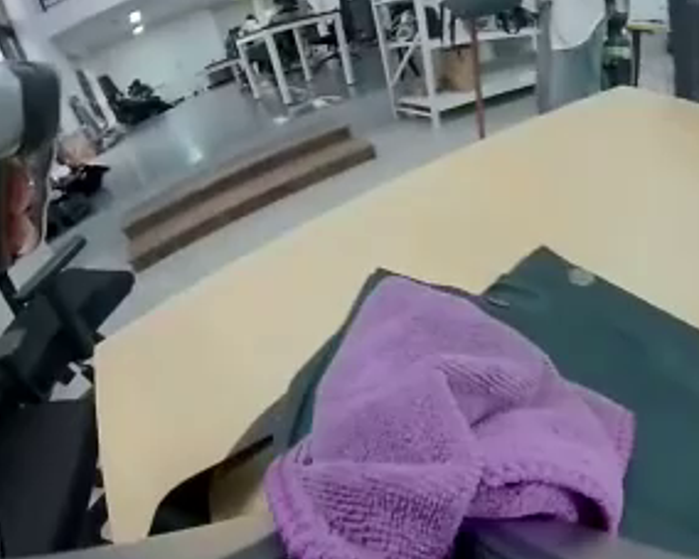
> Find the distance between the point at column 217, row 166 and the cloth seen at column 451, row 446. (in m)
3.28
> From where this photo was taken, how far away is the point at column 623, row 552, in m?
0.05
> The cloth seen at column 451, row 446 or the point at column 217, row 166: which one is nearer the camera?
cloth seen at column 451, row 446
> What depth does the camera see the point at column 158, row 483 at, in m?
0.21
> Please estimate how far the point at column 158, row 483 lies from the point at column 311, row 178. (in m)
2.57
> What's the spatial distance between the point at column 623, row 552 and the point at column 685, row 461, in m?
0.13
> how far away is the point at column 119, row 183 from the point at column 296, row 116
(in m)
1.92
